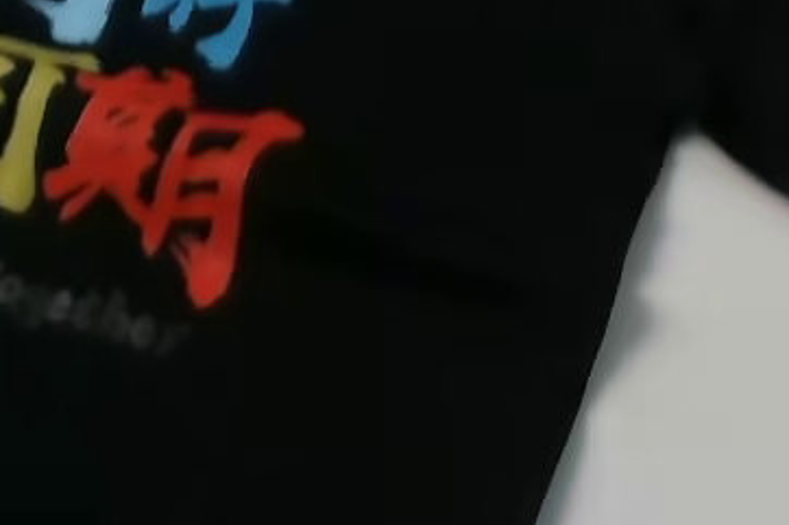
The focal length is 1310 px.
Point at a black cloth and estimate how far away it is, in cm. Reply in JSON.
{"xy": [269, 81], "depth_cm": 41.0}
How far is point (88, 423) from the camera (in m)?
0.375
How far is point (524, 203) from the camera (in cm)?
39.7
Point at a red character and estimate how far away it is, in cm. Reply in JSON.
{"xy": [201, 184], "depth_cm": 39.6}
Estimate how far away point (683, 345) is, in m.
0.384
